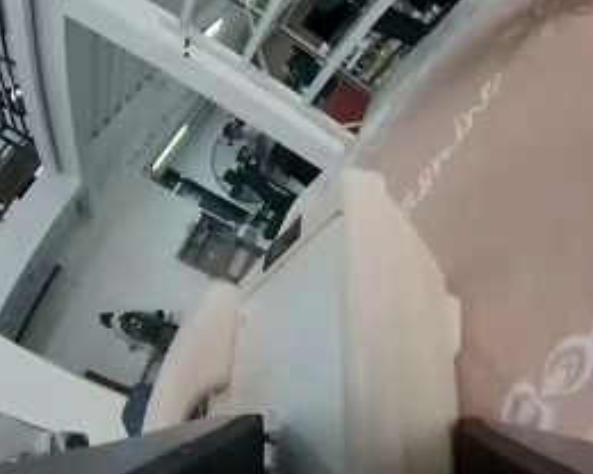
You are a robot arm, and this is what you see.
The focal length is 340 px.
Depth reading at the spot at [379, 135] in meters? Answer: 0.348 metres.
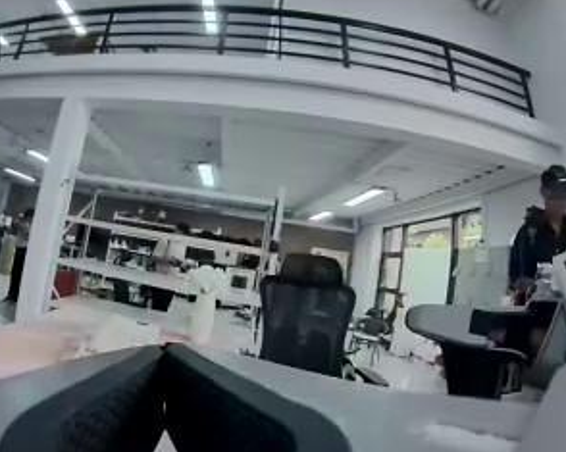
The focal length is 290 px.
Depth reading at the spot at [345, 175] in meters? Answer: 4.519 metres.
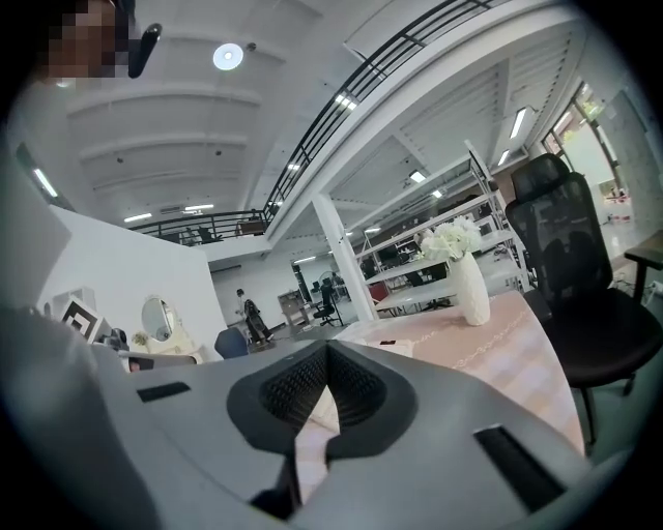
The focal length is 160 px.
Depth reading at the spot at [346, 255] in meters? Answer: 2.315 metres.
